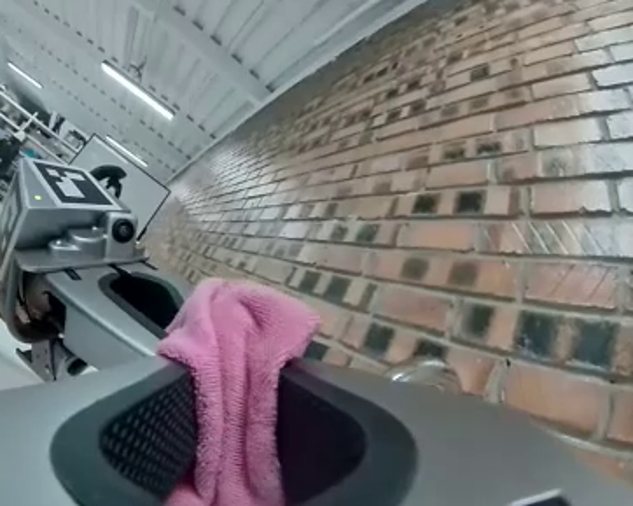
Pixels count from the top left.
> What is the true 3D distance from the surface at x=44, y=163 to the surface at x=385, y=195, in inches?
21.6 inches
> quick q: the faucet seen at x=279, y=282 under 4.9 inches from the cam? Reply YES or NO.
Faucet not visible
